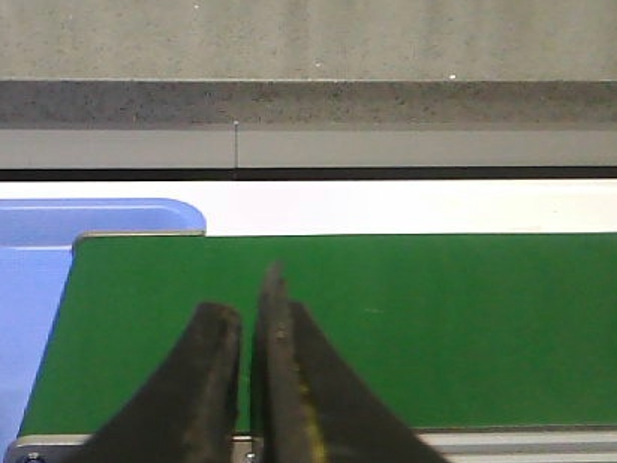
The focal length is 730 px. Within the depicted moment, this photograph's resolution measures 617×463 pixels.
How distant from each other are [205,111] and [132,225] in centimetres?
12.0

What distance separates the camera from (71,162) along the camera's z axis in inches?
24.11

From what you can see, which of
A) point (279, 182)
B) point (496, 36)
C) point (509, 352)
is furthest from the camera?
point (496, 36)

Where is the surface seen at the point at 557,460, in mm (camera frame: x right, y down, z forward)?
(112, 102, 352)

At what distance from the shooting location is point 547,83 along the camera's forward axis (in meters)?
0.611

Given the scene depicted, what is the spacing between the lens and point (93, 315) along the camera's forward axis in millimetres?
388

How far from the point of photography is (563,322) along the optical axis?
40.0 cm

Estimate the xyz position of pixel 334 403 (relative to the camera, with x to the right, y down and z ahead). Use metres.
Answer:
(0.003, 0.019, 0.085)

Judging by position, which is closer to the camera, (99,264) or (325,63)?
(99,264)

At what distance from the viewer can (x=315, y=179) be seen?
650 millimetres

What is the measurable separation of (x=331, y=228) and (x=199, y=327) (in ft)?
1.576

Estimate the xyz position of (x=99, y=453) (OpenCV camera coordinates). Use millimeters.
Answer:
(-20, 22, 72)

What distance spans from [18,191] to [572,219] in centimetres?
45.1

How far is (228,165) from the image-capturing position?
63.1 cm

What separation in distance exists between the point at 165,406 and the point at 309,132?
0.544 m

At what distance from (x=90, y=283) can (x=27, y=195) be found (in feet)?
0.722

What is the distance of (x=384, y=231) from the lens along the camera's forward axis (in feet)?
1.922

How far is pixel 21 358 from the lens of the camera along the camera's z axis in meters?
0.442

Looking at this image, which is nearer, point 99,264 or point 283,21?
point 99,264

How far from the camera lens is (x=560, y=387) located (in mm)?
362

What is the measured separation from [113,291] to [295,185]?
0.265 m

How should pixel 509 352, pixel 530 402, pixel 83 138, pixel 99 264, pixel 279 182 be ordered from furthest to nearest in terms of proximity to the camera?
pixel 279 182 → pixel 83 138 → pixel 99 264 → pixel 509 352 → pixel 530 402

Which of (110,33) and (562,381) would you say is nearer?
(562,381)
